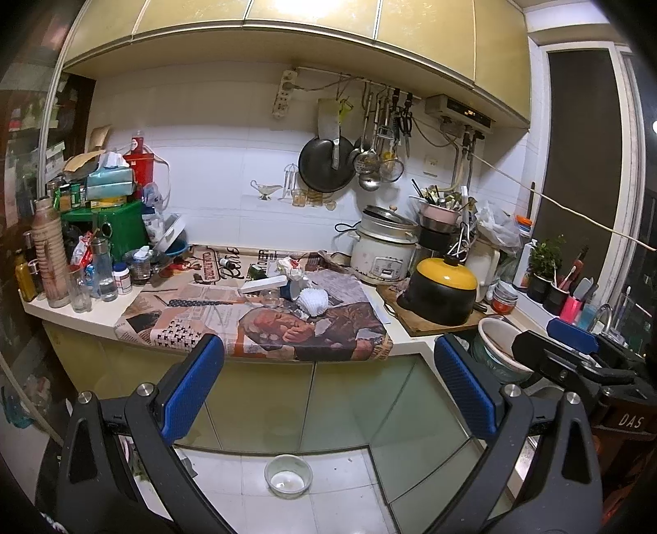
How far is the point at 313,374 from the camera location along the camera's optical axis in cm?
66.6

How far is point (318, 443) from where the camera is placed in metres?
0.878

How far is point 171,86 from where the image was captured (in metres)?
0.691

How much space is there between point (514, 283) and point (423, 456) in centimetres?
82.2

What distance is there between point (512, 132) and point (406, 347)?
3.634 feet

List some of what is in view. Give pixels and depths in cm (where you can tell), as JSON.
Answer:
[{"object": "white rice cooker", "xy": [384, 255], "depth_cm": 90.9}, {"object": "glass bowl", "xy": [288, 477]}, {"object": "long white box", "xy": [263, 284], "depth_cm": 75.9}, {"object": "white foam fruit net", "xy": [313, 300]}, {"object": "yellow lid", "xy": [448, 275], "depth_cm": 72.8}]

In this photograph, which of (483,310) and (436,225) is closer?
(483,310)

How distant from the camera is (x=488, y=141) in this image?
1017 millimetres

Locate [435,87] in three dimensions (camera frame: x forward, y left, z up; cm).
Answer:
(75.4, -41.8, 70.1)

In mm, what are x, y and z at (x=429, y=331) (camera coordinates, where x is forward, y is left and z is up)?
(700, -299, -199)

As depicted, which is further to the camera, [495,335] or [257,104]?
[257,104]

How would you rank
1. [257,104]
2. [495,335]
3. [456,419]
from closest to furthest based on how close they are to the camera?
1. [456,419]
2. [495,335]
3. [257,104]

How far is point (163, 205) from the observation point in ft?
2.911

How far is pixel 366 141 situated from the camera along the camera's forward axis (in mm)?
894

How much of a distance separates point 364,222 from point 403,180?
0.322 m

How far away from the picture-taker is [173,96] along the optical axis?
28.08 inches

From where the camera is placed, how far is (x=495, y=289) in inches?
35.47

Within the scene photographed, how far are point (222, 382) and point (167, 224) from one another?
24.37 inches
